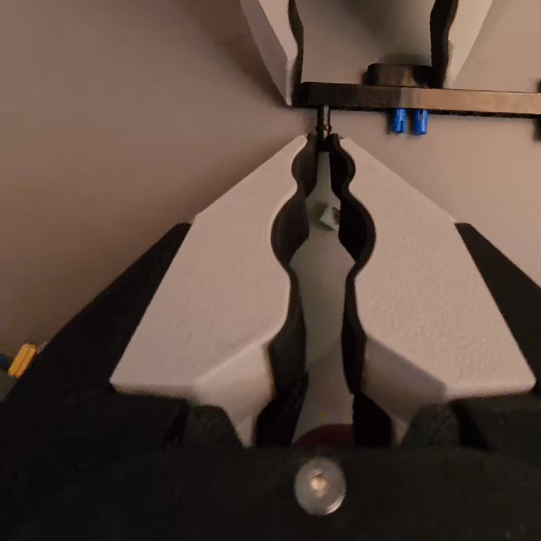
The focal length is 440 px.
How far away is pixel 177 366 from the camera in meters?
0.07

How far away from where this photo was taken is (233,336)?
7.5 centimetres

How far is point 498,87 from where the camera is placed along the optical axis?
143 mm

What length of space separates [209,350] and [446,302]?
40 millimetres

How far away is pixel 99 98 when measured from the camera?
15.9 centimetres

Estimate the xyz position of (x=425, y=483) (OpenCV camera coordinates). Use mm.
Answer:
(18, 23, 54)

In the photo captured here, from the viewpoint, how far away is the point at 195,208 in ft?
0.53

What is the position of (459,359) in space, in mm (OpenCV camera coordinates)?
(29, 13, 68)

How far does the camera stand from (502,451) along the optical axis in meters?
0.06

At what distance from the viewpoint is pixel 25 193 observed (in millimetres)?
166

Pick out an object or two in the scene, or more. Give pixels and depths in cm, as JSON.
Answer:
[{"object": "small black pin", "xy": [323, 118], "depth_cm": 14.4}]

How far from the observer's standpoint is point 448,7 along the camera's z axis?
0.366 ft
